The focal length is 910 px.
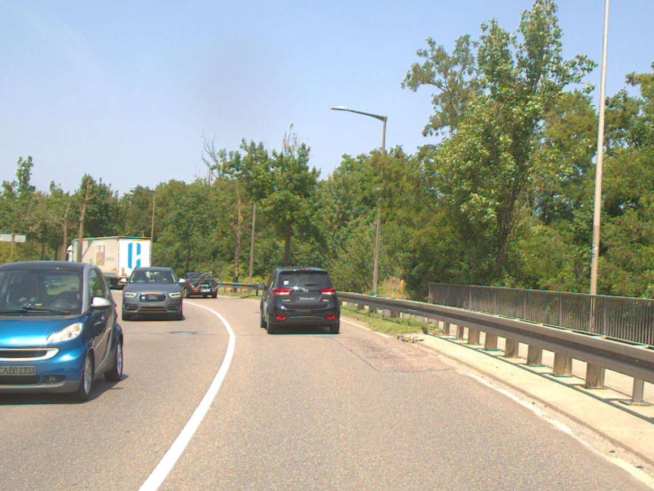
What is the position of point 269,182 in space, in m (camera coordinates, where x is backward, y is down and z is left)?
(-47.73, -3.10, 2.99)

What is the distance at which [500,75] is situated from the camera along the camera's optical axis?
2737 centimetres

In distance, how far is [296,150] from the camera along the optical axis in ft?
157

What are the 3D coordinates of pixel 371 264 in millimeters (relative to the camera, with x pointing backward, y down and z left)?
(-53391, 1079, -2602)

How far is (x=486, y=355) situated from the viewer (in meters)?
15.1

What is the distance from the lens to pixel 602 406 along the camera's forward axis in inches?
374

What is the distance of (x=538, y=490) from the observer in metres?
6.21

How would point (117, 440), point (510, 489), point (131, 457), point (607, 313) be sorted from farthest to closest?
point (607, 313) → point (117, 440) → point (131, 457) → point (510, 489)

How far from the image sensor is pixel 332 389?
11.5m

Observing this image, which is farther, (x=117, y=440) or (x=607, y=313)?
(x=607, y=313)

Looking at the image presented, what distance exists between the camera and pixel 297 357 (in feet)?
51.7

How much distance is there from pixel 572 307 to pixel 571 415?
10987 millimetres

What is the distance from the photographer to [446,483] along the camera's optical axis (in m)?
6.53

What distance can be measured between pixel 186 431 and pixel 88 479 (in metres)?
1.89

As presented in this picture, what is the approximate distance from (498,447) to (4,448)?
418 centimetres

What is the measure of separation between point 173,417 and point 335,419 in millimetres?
1655

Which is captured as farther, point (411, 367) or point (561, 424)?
point (411, 367)

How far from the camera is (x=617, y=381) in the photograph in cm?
1149

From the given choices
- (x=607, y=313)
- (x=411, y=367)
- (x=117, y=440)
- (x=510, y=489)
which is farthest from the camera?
(x=607, y=313)

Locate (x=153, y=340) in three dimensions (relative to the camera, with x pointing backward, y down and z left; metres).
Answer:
(-19.56, 1.91, 3.65)

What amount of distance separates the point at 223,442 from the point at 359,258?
46.5 m

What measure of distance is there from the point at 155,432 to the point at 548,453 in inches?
141

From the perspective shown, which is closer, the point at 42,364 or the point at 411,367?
the point at 42,364
